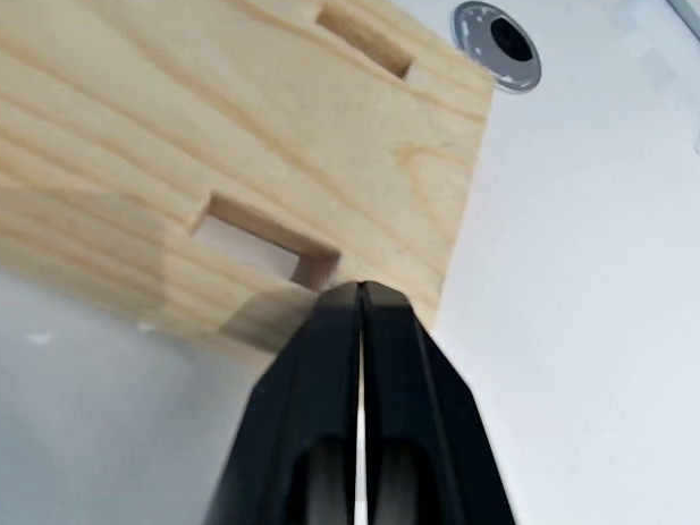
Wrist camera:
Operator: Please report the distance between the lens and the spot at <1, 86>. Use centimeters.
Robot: 8.5 cm
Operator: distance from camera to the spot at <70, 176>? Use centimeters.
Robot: 8.5 cm
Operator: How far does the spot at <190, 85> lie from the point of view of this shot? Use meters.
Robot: 0.102 m
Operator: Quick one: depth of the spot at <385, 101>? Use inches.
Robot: 5.0 in
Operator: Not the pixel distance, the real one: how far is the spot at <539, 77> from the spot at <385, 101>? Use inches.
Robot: 5.3 in
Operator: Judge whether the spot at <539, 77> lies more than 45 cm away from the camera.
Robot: no
